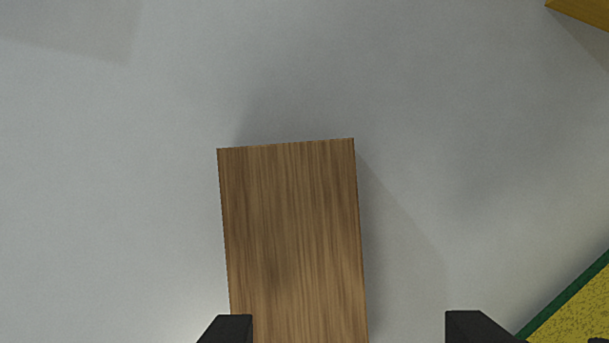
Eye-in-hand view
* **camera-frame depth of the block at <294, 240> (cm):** 15.5
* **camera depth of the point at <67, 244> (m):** 0.187
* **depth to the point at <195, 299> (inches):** 7.4
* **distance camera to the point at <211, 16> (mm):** 183
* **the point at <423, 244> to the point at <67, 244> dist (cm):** 12.2
